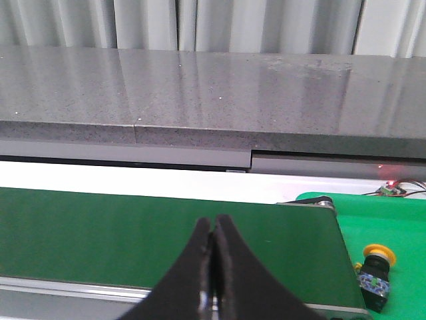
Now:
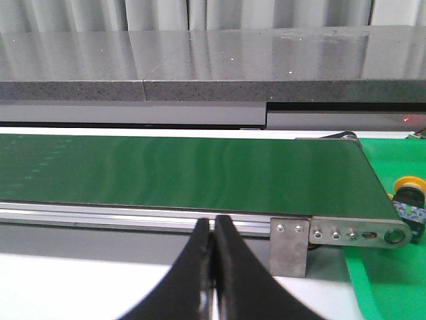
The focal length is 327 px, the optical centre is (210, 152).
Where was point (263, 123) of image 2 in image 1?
[248, 166]
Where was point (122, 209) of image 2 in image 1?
[115, 288]
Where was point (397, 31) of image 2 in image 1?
[378, 64]
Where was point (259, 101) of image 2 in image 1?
[244, 148]
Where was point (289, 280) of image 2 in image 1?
out of view
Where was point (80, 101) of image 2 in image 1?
[72, 141]
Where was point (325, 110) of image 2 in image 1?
[306, 156]
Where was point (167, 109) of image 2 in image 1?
[156, 150]
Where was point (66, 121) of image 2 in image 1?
[57, 157]
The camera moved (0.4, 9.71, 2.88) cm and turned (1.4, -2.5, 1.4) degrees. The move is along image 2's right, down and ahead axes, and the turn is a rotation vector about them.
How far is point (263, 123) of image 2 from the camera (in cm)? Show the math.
Match in image 1: (248, 166)
Lens distortion: small
Corrected for the turn = (248, 166) rotated by (-1.4, 2.5, -1.4) degrees = (263, 173)
Shift in y = 173 - 123 = 50 px
Pixels from centre = 173 - 152 = 21 px
Depth = (focal length * move down - pixels from centre * move ahead) / shift = (327 * 9.71 - 21 * 2.88) / 50 = (3175.17 - 60.48) / 50 = 3114.69 / 50 = 62.3 cm
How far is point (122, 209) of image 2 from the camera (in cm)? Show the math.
Match in image 1: (115, 288)
Lens distortion: small
Corrected for the turn = (115, 288) rotated by (-1.4, 2.5, -1.4) degrees = (133, 298)
Shift in y = 298 - 209 = 89 px
Pixels from centre = 298 - 152 = 146 px
Depth = (focal length * move down - pixels from centre * move ahead) / shift = (327 * 9.71 - 146 * 2.88) / 89 = (3175.17 - 420.48) / 89 = 2754.69 / 89 = 31.0 cm
